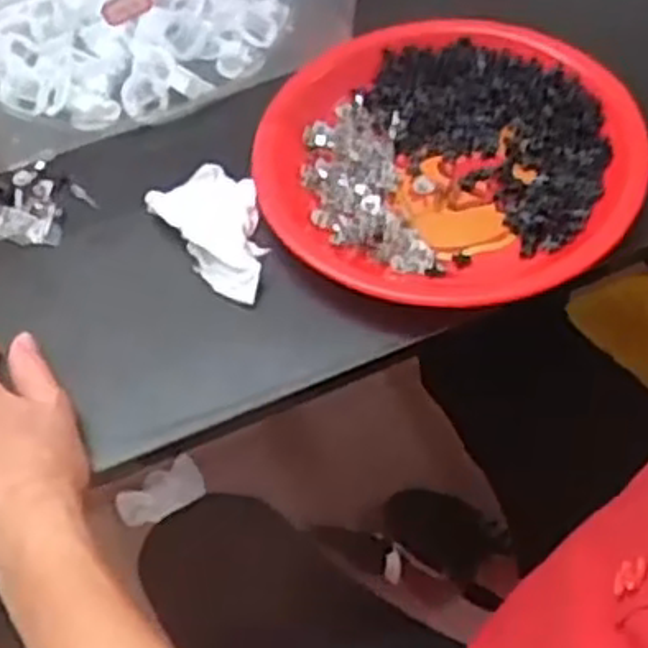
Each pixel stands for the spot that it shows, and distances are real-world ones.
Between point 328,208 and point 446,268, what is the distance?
0.082 m

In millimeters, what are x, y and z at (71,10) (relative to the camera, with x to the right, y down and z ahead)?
(-178, -221, 715)

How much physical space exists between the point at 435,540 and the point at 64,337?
0.810 m

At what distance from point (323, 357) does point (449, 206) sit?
0.129 meters

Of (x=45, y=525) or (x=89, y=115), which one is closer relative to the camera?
(x=45, y=525)

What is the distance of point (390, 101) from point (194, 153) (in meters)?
0.131

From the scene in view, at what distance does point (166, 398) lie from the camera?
549mm

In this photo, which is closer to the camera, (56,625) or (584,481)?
(56,625)

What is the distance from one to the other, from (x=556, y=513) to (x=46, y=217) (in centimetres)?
63.4

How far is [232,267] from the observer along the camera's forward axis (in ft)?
1.935

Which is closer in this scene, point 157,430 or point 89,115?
point 157,430

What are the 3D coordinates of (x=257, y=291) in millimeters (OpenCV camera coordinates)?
(-38, -19, 586)

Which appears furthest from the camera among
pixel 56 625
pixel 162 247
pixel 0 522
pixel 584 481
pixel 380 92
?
pixel 584 481

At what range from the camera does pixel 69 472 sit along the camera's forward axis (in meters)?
0.505

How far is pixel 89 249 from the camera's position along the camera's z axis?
2.015 feet

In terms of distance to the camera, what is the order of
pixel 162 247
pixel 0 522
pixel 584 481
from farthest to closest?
pixel 584 481 → pixel 162 247 → pixel 0 522

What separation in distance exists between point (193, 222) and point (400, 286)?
5.29 inches

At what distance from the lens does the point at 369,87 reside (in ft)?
2.218

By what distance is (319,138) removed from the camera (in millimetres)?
650

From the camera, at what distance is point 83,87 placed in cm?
68.2

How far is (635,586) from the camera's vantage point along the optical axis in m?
0.343

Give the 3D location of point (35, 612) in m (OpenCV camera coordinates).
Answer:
(-0.122, 0.122, 0.441)

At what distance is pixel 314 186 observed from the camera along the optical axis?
0.624 metres
